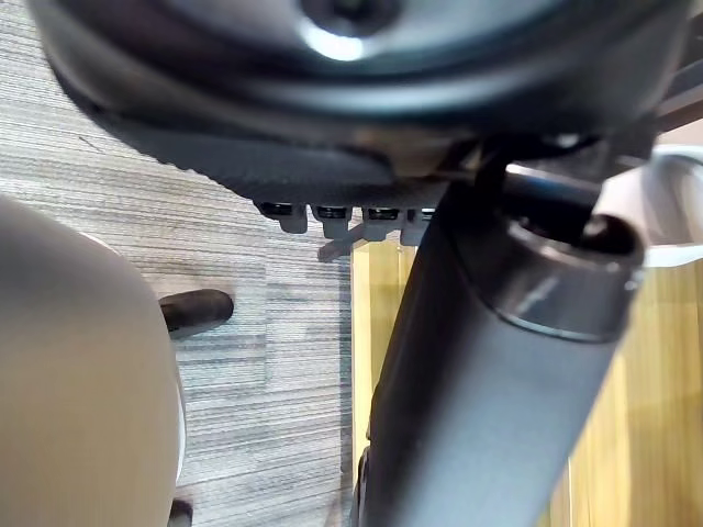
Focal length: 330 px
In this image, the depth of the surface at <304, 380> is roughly 56.7 centimeters.
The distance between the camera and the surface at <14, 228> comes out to 13.1 centimeters.
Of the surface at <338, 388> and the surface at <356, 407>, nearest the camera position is the surface at <356, 407>.
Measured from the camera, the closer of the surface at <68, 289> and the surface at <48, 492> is the surface at <48, 492>.
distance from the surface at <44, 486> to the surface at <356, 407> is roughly 43.3 centimeters
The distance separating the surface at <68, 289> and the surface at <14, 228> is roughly 3.1 centimeters.
